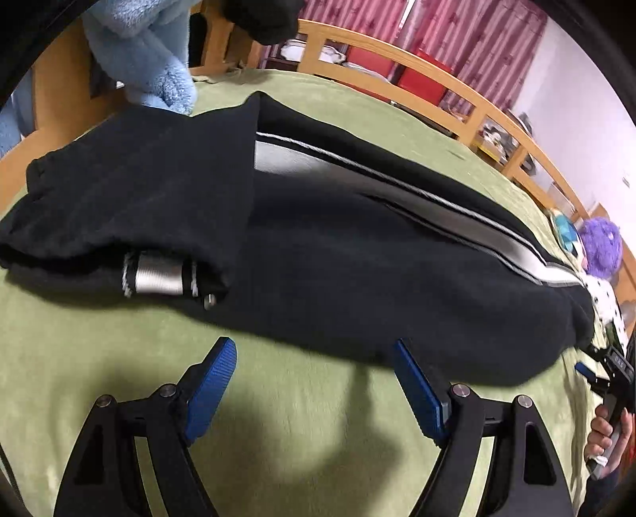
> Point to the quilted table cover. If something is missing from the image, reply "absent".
absent
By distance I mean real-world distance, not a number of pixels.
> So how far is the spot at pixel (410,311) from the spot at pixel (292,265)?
0.084 m.
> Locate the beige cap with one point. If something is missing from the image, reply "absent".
absent
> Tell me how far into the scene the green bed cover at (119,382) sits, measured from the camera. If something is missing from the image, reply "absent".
0.087 m.
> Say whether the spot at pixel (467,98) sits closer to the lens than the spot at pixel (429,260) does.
Nope.
